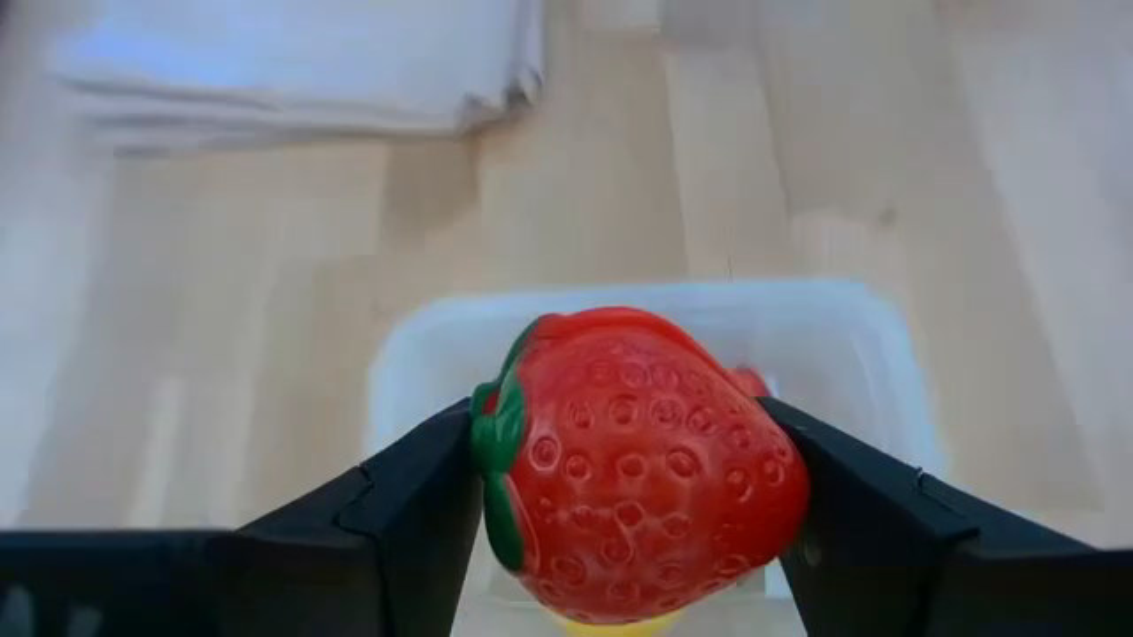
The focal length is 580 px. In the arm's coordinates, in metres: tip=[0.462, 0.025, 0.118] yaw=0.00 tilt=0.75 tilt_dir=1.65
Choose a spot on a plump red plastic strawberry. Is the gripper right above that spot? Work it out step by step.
Plump red plastic strawberry: at (638, 464)
Spot straight below the gripper: (624, 424)
Offset right in the picture ≈ 0.001 m
Offset up in the picture ≈ -0.013 m
Picture right, in the arm's axes = (cos(yaw), sin(yaw)) = (cos(0.00), sin(0.00)) = (1.000, 0.000)
Picture up, in the arm's axes = (-sin(yaw), cos(yaw)) = (0.000, 1.000)
Move = offset right * picture right + offset up * picture up = 0.001 * (1.000, 0.000) + (-0.013) * (0.000, 1.000) = (0.001, -0.013) m
Target = tip + move = (0.462, 0.025) + (0.001, -0.013) = (0.463, 0.012) m
Length of the move = sqrt(0.001^2 + (-0.013)^2) = 0.013 m
Lined up (within 0.02 m)? 0.013 < 0.02, so yes
